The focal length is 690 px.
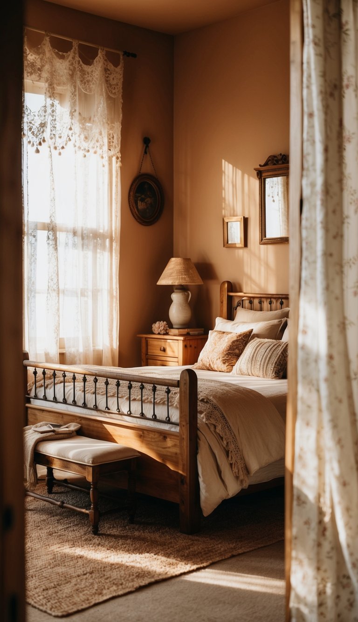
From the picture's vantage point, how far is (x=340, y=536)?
2.17m

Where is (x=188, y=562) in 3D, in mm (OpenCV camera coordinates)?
(44, 1165, 3205)

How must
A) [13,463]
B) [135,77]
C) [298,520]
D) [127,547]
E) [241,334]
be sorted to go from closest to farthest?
1. [13,463]
2. [298,520]
3. [127,547]
4. [241,334]
5. [135,77]

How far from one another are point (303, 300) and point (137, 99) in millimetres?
4524

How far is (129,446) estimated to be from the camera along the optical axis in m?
3.85

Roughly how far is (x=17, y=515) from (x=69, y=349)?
4201 millimetres

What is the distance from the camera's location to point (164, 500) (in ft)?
13.6

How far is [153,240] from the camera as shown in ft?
21.1

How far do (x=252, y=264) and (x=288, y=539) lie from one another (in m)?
3.87

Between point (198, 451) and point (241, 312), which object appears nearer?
point (198, 451)

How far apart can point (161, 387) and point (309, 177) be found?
2.10m

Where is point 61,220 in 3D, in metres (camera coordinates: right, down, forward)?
(-0.96, -0.74, 5.62)

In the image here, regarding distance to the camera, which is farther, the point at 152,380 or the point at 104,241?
the point at 104,241

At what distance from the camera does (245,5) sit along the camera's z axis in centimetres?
573

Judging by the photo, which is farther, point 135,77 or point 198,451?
point 135,77

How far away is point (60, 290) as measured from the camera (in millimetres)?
5605

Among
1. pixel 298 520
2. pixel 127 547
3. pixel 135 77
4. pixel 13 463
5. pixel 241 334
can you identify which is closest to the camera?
pixel 13 463

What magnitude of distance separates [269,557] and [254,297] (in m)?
2.85

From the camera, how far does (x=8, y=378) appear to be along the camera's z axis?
151 cm

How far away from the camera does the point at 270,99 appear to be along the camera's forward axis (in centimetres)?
575

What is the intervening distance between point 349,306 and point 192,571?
1.55 meters

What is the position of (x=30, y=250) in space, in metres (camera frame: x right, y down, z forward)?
(-1.15, -0.47, 5.33)

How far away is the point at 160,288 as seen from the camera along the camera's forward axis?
655 centimetres
